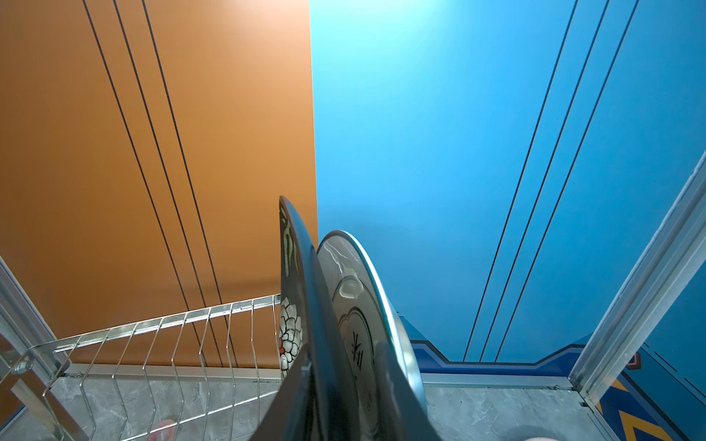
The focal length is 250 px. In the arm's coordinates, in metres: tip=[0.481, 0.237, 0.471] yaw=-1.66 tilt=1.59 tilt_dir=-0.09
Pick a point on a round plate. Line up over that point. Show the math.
Round plate: pixel (378, 319)
Going straight down, the gripper lands at: (341, 355)
Error right in the picture ≈ 0.017 m
Error up in the picture ≈ 0.021 m
Picture right, in the arm's axes = (cos(yaw), sin(yaw)) = (cos(-1.66), sin(-1.66)) = (-0.089, -0.996)
Picture up, in the arm's axes = (-sin(yaw), cos(yaw)) = (0.996, -0.089)
Move = error right × picture right + error up × picture up = 0.017 × (-0.089, -0.996) + 0.021 × (0.996, -0.089) = (0.019, -0.019) m
New position = tip + move = (0.481, 0.237) + (0.019, -0.019) = (0.500, 0.218) m
Length of the move = √(0.019² + (-0.019)²) = 0.027 m
Lined up before moving (within 0.02 m)? 0.027 ≥ 0.02, so no
